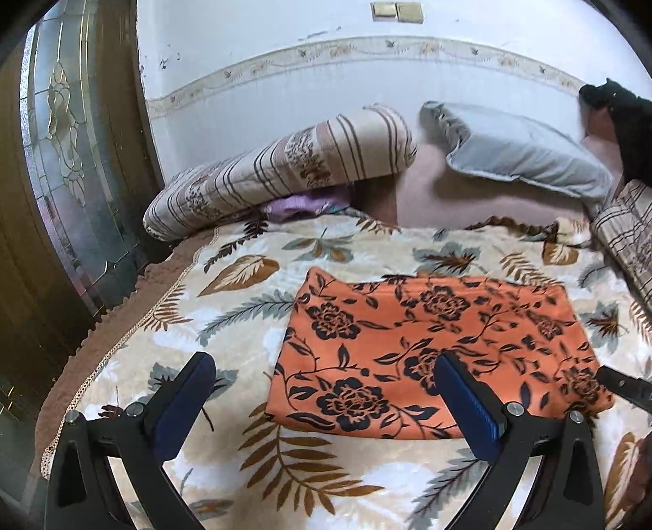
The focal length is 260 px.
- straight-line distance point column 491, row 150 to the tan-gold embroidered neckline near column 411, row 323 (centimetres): no tan-gold embroidered neckline in this image
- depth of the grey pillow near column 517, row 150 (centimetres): 44.2
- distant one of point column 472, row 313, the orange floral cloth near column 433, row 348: point column 472, row 313
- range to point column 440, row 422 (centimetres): 20.7
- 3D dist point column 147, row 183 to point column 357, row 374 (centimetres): 112.3
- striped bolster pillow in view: yes
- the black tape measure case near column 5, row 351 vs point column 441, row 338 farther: not visible
